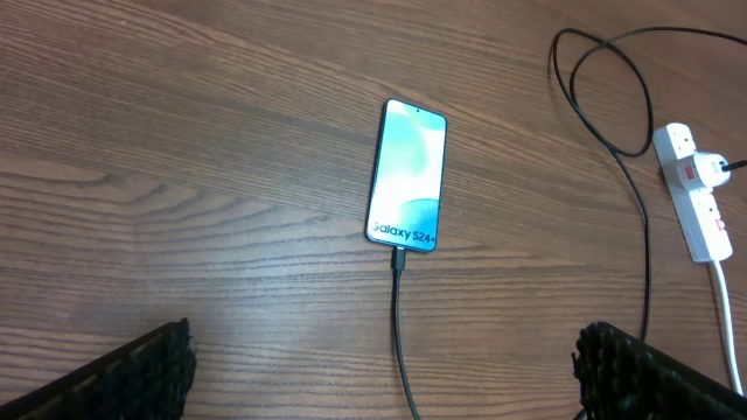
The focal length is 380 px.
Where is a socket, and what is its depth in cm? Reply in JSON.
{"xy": [704, 228], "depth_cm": 53.0}
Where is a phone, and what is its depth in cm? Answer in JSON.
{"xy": [405, 191], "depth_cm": 38.7}
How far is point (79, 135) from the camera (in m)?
0.300
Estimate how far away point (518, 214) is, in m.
0.444
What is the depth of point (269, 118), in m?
0.361
